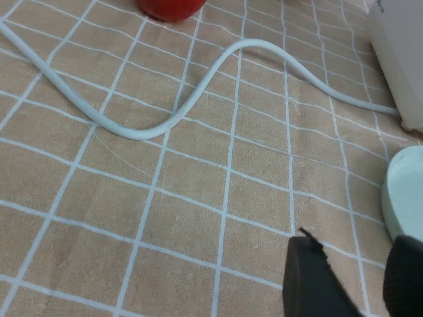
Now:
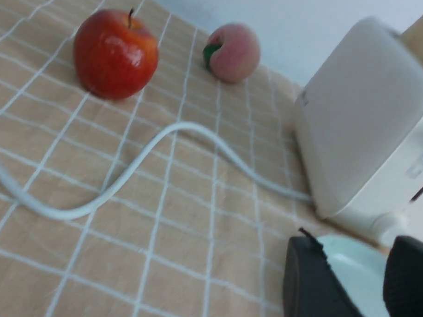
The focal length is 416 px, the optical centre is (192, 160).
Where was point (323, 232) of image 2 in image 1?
[410, 143]
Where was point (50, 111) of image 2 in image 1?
[112, 38]
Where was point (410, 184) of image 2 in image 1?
out of view
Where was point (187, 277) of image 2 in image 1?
[270, 190]
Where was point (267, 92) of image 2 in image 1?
[333, 3]
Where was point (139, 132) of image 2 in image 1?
[202, 54]
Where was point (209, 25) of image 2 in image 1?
out of view
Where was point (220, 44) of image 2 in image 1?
out of view
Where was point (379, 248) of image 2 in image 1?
out of view
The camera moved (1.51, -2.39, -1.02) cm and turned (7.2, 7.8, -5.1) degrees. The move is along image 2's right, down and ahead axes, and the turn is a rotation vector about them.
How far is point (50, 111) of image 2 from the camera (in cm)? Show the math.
Same point in image 1: (112, 38)
Lens distortion: small
Without the rotation = (112, 38) rotated by (-7.2, -7.8, 5.1) degrees = (64, 81)
Shift in y = 81 - 111 = -30 px
Pixels from centre = 81 - 160 = -79 px
Depth = (focal length · move down - pixels from centre · move ahead) / shift = (416 · (-2.39) - (-79) · (-1.02)) / (-30) = (-994.24 - 80.58) / (-30) = -1074.82 / (-30) = 35.8 cm
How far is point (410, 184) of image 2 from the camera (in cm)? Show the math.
Same point in image 1: out of view, so can't triangulate
Depth by eye ≈ 38.5 cm
